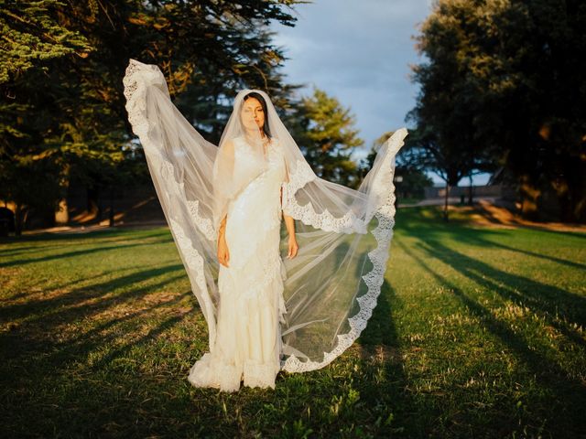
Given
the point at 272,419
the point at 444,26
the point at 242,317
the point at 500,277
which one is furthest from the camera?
the point at 444,26

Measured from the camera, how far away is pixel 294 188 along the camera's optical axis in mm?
4242

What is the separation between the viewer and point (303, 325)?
4660 millimetres

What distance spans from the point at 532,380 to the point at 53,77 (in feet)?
41.6

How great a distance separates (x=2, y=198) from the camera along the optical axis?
728 inches

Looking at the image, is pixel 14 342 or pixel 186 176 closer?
pixel 186 176

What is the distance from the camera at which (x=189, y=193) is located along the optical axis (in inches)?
162

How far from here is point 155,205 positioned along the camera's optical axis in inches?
1679

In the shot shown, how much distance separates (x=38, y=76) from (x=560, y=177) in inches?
1237

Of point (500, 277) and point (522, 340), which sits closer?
point (522, 340)

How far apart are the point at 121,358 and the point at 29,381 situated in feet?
2.90

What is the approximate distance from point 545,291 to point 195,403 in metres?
7.25

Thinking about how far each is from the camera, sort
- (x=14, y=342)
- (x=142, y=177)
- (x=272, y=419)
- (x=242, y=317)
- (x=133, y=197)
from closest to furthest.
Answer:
(x=272, y=419) < (x=242, y=317) < (x=14, y=342) < (x=142, y=177) < (x=133, y=197)

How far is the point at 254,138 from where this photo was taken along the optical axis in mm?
3986

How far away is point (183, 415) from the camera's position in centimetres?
333

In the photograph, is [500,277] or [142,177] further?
[142,177]

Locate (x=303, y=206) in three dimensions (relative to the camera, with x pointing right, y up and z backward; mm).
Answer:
(114, 144, -4336)

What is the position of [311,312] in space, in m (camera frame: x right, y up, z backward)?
(0.22, -1.10, -4.73)

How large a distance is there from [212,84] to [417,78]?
19554 millimetres

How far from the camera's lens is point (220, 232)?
3.92 metres

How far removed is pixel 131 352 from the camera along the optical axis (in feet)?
15.2

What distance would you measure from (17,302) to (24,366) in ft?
11.1

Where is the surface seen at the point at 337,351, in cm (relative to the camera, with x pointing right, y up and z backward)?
(48, -142, -429)
